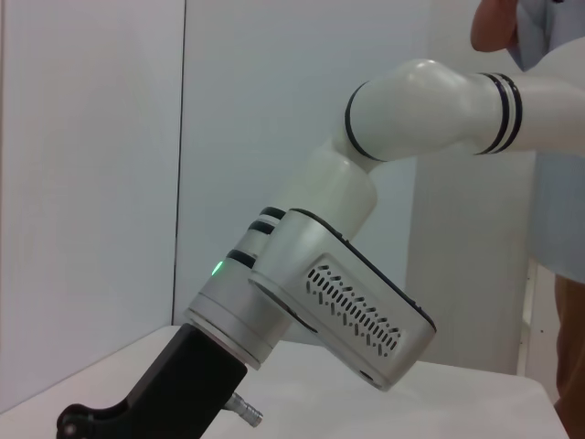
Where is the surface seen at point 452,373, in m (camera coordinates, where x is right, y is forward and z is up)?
(0.239, 0.806, -0.218)

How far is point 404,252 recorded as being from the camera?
2.860 ft

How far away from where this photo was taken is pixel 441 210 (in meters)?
1.755

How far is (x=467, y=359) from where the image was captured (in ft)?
5.842

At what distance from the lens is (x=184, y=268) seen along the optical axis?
3.053 feet

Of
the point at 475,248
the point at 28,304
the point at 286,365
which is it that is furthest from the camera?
the point at 475,248

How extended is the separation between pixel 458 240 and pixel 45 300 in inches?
54.92

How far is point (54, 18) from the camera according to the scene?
595mm

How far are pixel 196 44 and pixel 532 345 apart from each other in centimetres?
157.2

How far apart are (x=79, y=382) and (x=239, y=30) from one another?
55.9 cm

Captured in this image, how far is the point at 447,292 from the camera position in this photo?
1757 millimetres

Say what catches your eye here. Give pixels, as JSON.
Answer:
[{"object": "person", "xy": [558, 229]}]

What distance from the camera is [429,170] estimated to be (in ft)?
5.715

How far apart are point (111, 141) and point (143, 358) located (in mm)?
302

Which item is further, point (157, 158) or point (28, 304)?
point (157, 158)

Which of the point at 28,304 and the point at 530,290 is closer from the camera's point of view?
the point at 28,304

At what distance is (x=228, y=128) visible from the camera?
891 mm

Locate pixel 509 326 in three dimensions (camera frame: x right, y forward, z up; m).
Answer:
(0.703, 1.769, -0.328)
